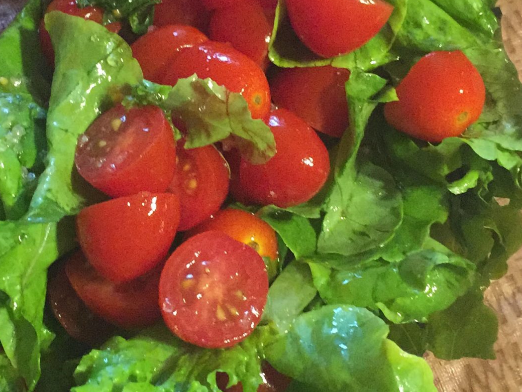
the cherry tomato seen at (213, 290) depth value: 31.8 cm
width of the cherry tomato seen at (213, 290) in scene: 2.6 cm
